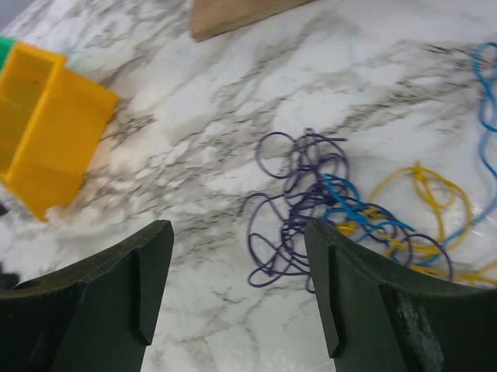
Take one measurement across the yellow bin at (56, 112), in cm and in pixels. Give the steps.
Physical size ≈ 13.8 cm
Edges: (12, 193), (67, 70)
Size in pixels = √((67 - 12)² + (193 - 70)²) = 135 px
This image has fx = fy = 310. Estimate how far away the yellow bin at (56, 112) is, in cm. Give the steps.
Depth = focal length × physical size / size in pixels = 310 × 13.8 / 135 = 31.7 cm
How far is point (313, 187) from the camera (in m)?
0.231
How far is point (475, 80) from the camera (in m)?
0.195
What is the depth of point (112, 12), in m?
0.424
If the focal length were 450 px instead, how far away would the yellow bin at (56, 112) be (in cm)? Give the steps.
Depth = focal length × physical size / size in pixels = 450 × 13.8 / 135 = 46.0 cm
